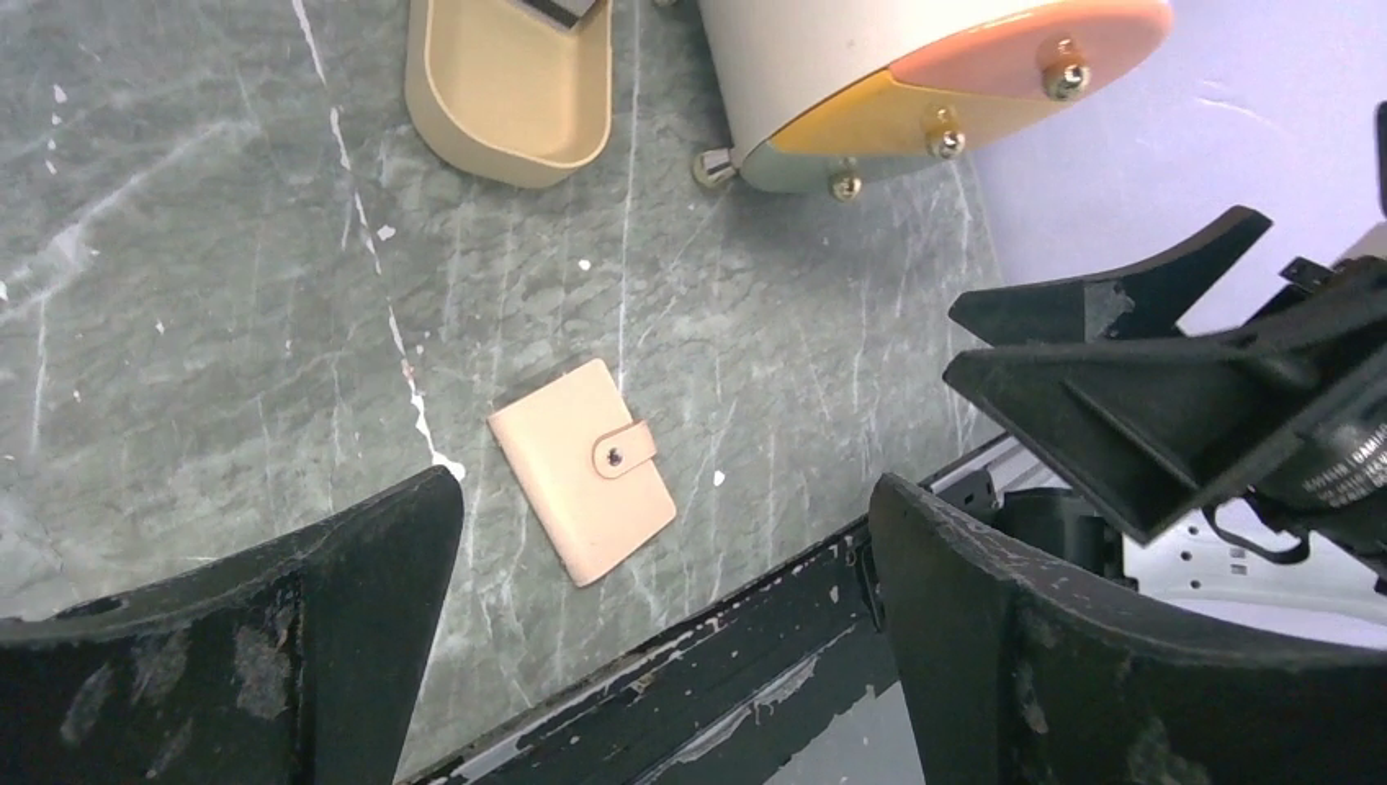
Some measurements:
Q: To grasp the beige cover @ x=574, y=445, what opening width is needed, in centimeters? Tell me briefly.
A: The width across the beige cover @ x=574, y=445 works out to 7.8 centimeters.
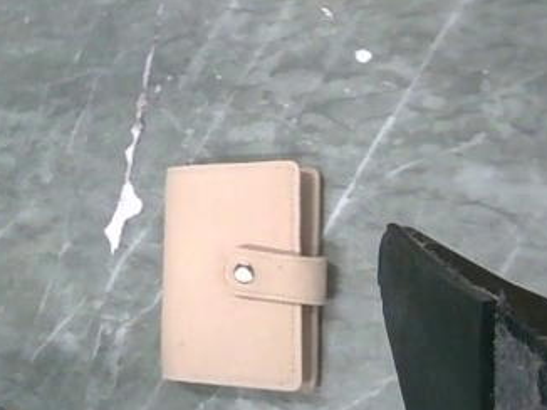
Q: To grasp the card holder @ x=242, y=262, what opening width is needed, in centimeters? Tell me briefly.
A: The width across the card holder @ x=242, y=262 works out to 8.1 centimeters.
